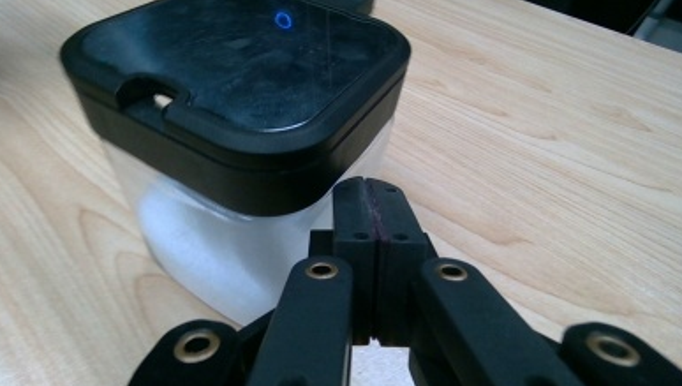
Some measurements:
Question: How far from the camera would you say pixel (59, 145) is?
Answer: Roughly 18.6 cm.

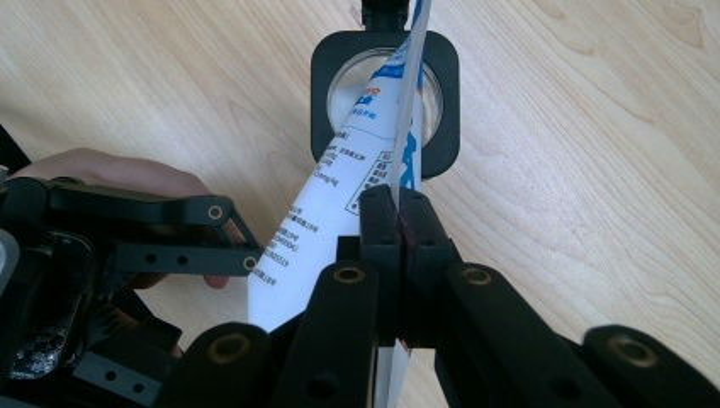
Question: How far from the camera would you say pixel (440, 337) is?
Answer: Roughly 8.0 cm.

